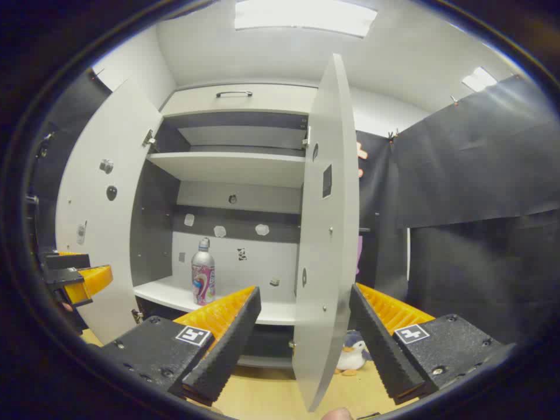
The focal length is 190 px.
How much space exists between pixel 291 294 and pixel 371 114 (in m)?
1.52

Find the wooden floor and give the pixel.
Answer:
[270,394]

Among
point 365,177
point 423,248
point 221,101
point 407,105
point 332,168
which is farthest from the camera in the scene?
point 407,105

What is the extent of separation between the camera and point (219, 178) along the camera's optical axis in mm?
616

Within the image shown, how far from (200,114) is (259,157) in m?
0.25

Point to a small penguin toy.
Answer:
(352, 353)

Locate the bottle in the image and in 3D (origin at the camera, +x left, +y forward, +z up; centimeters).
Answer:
(203,272), at (17.6, 37.3, -15.5)

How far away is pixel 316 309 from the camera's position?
188 millimetres

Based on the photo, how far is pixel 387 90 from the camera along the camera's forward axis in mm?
1300

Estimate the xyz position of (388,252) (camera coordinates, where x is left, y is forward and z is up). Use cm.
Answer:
(-60.9, 89.5, -27.7)

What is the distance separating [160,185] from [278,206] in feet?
1.37

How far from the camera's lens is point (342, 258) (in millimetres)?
140

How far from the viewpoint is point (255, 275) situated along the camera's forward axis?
0.59m

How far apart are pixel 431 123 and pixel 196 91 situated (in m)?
1.13

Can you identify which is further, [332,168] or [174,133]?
[174,133]

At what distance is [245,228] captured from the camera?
0.62m

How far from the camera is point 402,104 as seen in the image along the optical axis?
129.1 centimetres

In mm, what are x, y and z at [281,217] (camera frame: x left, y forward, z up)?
(-5, 634, -31)

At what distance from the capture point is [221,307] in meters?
0.11

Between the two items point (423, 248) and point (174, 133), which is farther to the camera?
point (423, 248)
